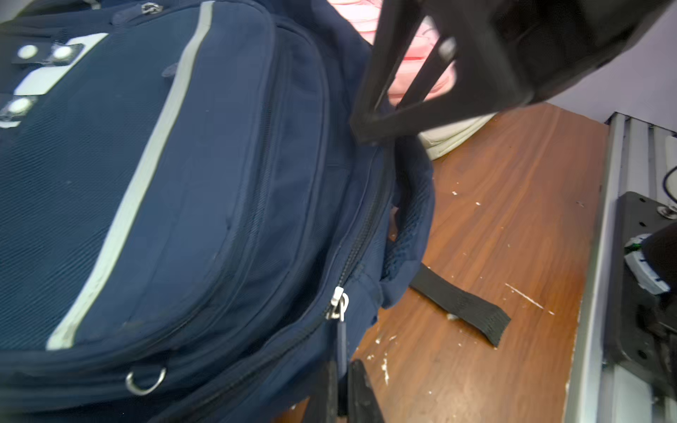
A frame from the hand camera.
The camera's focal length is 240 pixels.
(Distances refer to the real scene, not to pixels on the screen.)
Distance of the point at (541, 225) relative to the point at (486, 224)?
5.7 cm.
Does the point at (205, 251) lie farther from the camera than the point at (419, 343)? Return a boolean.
False
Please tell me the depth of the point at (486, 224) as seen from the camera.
22.3 cm.
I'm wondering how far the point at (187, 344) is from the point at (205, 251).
3.2 cm.
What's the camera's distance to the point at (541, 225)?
22.9 cm.
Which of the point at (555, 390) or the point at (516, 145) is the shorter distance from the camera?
The point at (555, 390).
